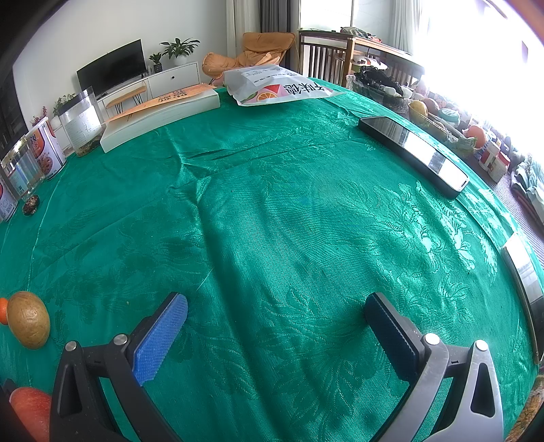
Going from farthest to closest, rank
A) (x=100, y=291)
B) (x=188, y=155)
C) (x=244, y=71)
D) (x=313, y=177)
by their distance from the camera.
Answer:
(x=244, y=71), (x=188, y=155), (x=313, y=177), (x=100, y=291)

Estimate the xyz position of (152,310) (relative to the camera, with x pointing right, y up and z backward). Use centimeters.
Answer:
(-7.6, -4.7, -10.7)

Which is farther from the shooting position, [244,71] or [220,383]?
[244,71]

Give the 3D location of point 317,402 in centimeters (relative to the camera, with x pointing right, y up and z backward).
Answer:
(2.1, -8.5, -7.9)

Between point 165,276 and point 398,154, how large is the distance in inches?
10.38

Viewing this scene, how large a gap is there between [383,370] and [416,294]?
55 mm

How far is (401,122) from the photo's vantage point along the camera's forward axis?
0.276 m

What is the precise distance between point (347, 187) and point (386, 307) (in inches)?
4.38

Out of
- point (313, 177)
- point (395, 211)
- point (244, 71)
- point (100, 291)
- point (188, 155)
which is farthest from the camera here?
point (244, 71)

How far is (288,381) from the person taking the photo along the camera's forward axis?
0.087 meters

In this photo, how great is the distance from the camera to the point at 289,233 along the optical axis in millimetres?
140

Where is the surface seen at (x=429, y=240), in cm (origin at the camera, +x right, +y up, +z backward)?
(12.4, -0.6, -13.6)

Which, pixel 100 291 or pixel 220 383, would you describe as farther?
pixel 100 291

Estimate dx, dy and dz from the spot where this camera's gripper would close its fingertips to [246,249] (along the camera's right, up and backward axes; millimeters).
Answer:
(-19, 27, -4)

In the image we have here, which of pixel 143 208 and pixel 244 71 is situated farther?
pixel 244 71

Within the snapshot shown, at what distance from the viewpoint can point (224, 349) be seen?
0.096 metres

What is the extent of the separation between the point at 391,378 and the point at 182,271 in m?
0.142

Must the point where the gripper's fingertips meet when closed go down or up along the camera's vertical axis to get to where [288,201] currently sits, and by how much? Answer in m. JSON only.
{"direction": "up", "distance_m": 0.061}

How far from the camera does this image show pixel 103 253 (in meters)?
0.129

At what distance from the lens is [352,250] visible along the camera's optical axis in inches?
5.21

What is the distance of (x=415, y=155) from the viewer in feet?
0.629

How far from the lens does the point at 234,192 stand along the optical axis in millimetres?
164

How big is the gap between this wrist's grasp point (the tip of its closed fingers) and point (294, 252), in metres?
0.027

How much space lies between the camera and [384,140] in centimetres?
21.6

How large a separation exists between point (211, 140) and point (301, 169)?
113 mm

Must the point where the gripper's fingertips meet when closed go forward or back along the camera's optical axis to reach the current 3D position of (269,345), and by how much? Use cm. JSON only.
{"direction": "back", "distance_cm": 3.1}

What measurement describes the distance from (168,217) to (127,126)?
22.2 cm
